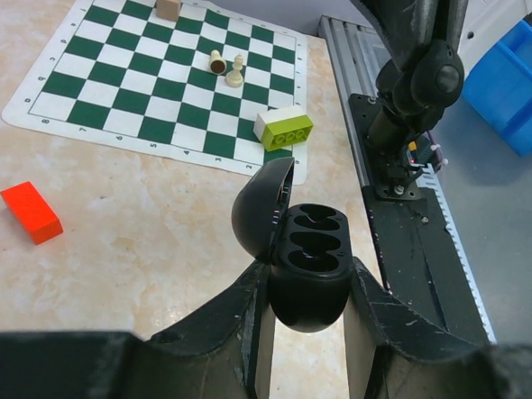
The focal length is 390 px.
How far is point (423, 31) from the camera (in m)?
0.119
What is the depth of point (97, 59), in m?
0.488
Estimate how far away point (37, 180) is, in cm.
37.9
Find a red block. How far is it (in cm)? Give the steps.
Location: (39, 221)
Endpoints: (14, 186), (51, 237)
Apparent span = sqrt((51 - 14)^2 + (237 - 186)^2) = 63 px
Physical span: about 5.5 cm
Depth = focal length * physical span / apparent span = 390 * 5.5 / 63 = 34.0 cm
